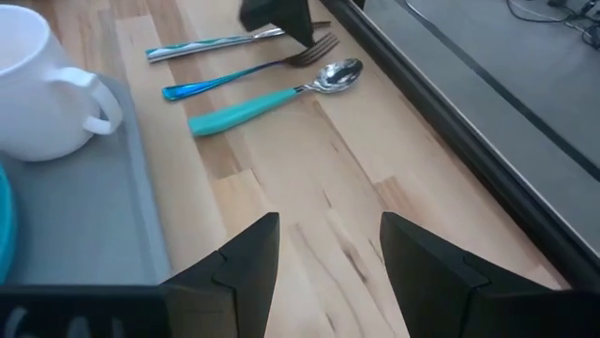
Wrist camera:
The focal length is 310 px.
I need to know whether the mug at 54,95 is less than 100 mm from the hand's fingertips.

no

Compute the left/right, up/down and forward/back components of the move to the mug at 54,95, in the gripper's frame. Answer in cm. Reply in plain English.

Using the gripper's own axes, the move from the fingertips to the mug at 54,95 is 18.8 cm left, 3.1 cm up and 12.6 cm forward.

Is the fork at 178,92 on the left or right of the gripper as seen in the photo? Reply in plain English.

With respect to the fingers, the fork at 178,92 is located on the left.

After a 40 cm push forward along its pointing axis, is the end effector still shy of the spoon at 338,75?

no

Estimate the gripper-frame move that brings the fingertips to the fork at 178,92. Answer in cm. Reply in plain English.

Using the gripper's own axes, the move from the fingertips to the fork at 178,92 is 13.6 cm left, 2.2 cm up and 22.2 cm forward.

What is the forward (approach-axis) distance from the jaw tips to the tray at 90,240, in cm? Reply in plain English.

The forward distance from the fingertips along the approach axis to the tray at 90,240 is 9.6 cm.

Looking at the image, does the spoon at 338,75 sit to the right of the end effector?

yes

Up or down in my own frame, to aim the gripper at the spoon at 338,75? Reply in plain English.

For pointing at the spoon at 338,75, the required vertical shift in the gripper frame is up.

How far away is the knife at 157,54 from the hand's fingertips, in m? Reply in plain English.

The knife at 157,54 sits 0.319 m from the gripper's fingertips.

